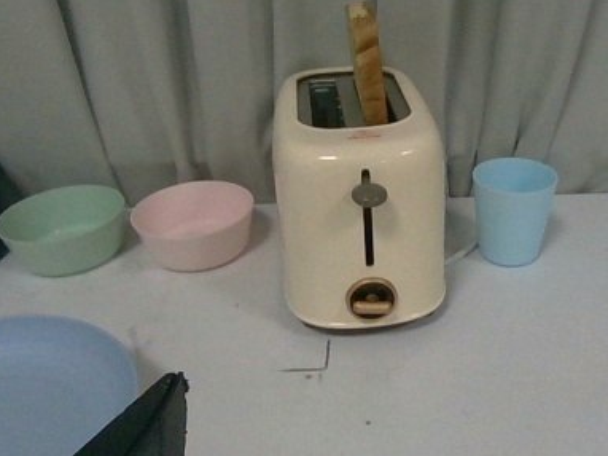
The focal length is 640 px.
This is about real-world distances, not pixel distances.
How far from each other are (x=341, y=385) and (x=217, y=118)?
0.324m

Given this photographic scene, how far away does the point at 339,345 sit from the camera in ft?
1.673

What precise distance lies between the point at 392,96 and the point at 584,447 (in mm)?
314

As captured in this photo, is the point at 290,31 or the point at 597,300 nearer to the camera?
the point at 597,300

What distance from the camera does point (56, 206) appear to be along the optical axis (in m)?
0.704

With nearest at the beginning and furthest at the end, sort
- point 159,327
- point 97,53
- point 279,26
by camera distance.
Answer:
point 159,327 < point 279,26 < point 97,53

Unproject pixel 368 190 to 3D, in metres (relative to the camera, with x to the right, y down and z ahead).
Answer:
(0.044, -0.025, 0.430)

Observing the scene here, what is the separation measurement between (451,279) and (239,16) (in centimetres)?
31.6

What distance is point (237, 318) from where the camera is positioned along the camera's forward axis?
0.557m

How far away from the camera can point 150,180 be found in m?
0.730

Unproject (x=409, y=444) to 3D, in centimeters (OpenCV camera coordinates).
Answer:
(7.0, 14.3, 41.3)

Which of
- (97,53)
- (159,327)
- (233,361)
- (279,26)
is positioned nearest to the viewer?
(233,361)

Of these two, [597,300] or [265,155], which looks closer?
[597,300]

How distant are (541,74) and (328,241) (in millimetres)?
308

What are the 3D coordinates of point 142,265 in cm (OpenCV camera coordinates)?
(-15.9, 3.7, 64.7)

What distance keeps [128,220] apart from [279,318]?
0.875ft

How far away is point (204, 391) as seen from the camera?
0.480 m

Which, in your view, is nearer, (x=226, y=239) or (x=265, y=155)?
(x=226, y=239)

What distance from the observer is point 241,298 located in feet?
1.906

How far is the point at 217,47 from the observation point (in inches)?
24.50

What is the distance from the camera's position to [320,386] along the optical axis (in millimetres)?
471

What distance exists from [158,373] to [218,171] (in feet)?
0.872

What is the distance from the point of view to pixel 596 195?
2.307 ft
